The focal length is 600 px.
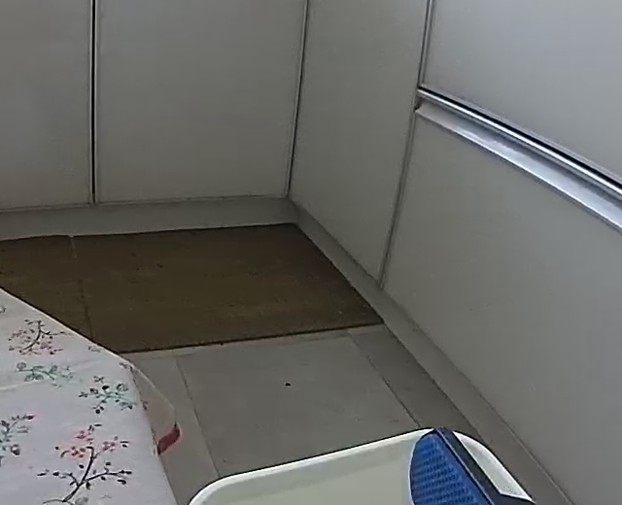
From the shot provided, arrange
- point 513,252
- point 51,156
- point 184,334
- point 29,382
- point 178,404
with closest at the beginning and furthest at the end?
point 29,382, point 513,252, point 178,404, point 184,334, point 51,156

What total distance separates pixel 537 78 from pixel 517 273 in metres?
0.222

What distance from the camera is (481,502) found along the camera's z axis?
0.293ft

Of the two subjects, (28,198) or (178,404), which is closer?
(178,404)

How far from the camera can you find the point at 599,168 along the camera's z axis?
21.90 inches

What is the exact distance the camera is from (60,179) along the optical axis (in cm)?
104.1

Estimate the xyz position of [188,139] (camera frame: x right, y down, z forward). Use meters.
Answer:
(-0.229, -0.217, 1.114)

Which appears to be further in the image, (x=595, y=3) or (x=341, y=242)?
(x=341, y=242)

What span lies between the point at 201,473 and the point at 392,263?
43.5 cm

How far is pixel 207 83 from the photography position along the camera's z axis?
3.536 ft

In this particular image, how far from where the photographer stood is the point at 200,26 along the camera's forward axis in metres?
1.024

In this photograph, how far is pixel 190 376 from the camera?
0.830 m

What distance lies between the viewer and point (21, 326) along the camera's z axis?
0.459 meters

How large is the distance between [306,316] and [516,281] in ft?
1.383

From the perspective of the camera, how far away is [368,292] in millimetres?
1065

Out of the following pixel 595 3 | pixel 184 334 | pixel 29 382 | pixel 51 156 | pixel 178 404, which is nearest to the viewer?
pixel 29 382

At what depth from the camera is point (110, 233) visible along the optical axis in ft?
3.769

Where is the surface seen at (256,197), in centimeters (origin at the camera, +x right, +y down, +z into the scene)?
(-11.3, -11.4, 124.5)

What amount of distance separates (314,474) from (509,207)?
43.8 centimetres

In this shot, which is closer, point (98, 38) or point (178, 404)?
point (178, 404)

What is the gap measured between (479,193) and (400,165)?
0.593ft

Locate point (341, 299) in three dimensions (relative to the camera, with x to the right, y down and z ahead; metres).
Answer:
(0.056, 0.084, 1.080)

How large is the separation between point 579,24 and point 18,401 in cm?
62.1
